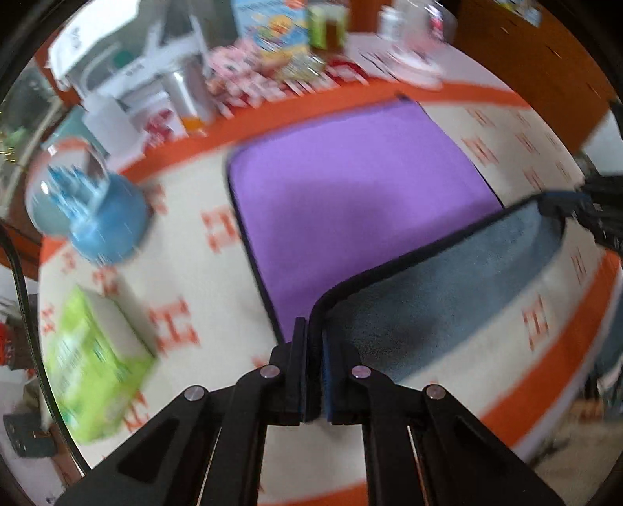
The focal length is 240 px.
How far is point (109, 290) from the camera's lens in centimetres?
20.5

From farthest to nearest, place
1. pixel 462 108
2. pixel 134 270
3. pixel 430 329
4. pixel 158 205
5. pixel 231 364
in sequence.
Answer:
pixel 462 108
pixel 158 205
pixel 134 270
pixel 231 364
pixel 430 329

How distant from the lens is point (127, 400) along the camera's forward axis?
142 mm

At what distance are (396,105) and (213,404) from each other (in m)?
0.369

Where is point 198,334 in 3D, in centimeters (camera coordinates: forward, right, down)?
(18.9, -10.0, 7.1)

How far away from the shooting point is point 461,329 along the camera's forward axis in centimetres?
17.0

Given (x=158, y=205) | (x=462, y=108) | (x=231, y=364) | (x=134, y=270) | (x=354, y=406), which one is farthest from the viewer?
(x=462, y=108)

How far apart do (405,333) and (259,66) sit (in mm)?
426

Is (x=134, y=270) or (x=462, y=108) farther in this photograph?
(x=462, y=108)

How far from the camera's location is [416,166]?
24.0cm

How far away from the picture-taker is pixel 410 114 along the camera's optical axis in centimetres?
27.3

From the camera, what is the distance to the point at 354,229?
214 millimetres

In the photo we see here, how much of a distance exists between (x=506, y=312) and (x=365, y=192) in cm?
19.6

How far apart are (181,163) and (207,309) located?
193mm

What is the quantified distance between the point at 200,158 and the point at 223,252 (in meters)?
0.138

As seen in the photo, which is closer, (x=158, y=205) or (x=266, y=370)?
(x=266, y=370)

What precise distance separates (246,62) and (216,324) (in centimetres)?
36.8

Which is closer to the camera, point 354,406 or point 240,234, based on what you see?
point 354,406

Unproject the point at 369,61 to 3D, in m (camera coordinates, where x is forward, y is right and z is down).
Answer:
(0.357, 0.114, -0.381)

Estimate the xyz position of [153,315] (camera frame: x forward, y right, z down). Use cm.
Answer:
(19.5, -15.5, 6.0)

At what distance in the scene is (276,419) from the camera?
0.061m

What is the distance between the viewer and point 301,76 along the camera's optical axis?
1.058ft

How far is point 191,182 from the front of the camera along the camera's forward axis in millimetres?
248
